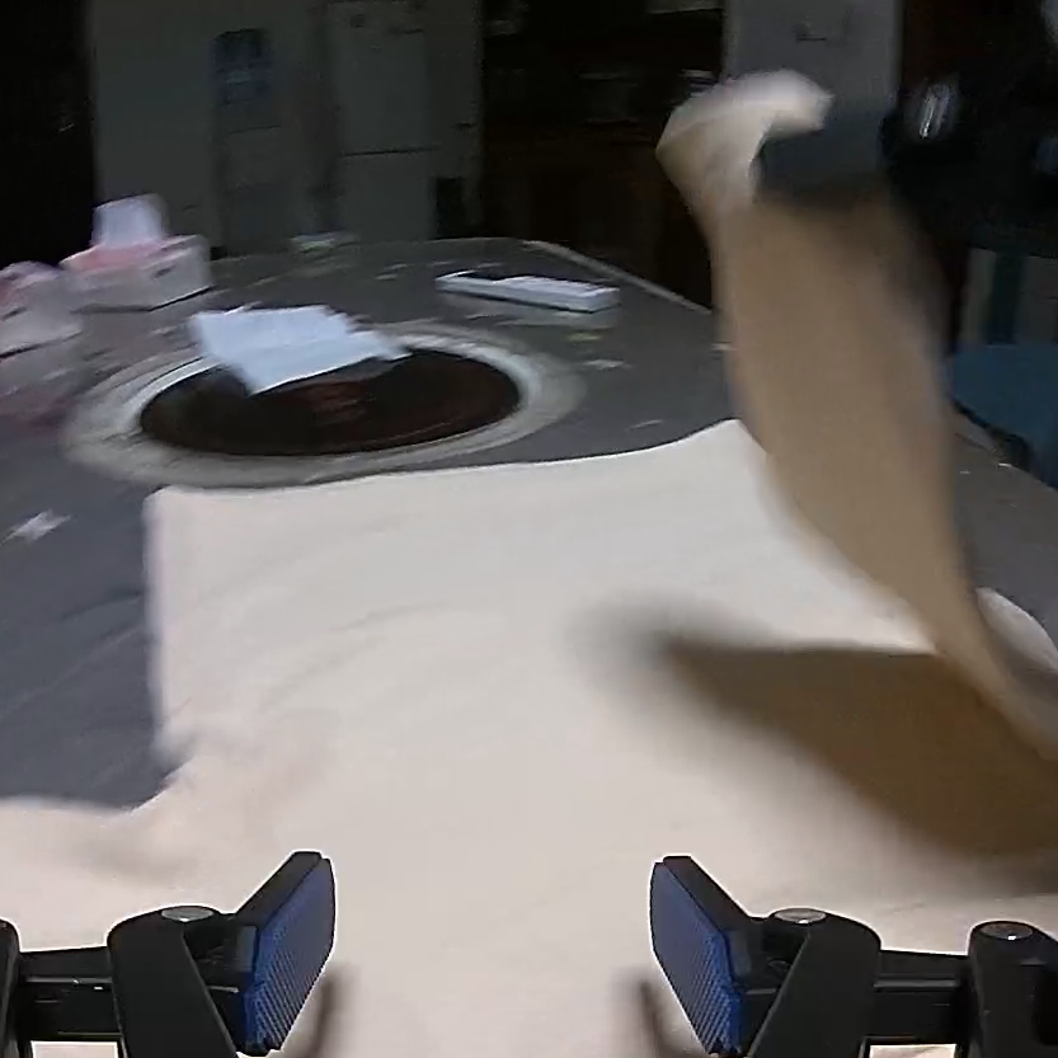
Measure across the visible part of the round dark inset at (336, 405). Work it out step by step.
True size ≈ 23.3 cm
Endpoints: (140, 426), (518, 387)
Size in pixels = sqrt((518 - 140)^2 + (426 - 387)^2) = 380 px
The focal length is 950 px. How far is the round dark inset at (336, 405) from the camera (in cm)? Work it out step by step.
Distance = focal length * true size / size in pixels = 950 * 23.3 / 380 = 58.2 cm
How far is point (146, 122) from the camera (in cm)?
398.7
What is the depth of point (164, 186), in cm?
417.4
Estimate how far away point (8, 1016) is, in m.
0.077
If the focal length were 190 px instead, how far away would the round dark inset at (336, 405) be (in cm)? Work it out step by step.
Distance = focal length * true size / size in pixels = 190 * 23.3 / 380 = 11.7 cm
